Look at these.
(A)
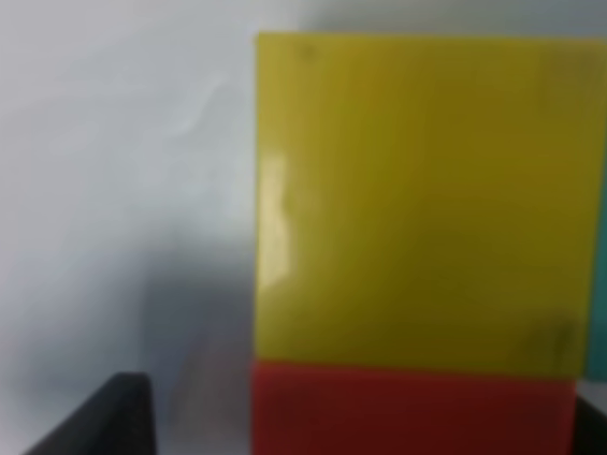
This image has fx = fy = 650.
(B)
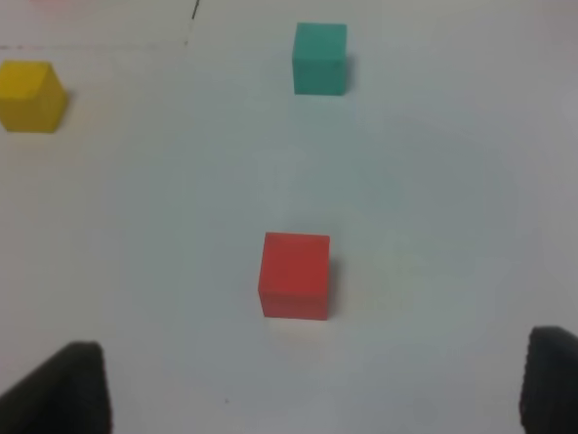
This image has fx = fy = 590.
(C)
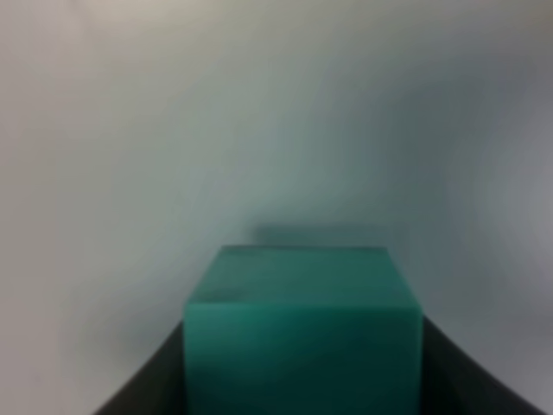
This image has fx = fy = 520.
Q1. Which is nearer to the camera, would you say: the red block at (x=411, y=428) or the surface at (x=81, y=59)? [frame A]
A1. the red block at (x=411, y=428)

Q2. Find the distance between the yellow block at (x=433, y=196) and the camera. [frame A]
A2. 75 mm

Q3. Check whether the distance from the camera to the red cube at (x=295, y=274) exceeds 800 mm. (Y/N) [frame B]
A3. N

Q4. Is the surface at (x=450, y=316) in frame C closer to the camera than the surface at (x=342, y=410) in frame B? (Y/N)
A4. Y

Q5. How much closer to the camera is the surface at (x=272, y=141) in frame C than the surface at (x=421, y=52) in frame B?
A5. 373 mm

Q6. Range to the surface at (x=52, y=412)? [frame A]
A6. 123 mm

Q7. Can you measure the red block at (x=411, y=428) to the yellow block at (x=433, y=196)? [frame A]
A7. 30 mm

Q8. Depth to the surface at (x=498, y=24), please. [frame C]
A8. 137 mm

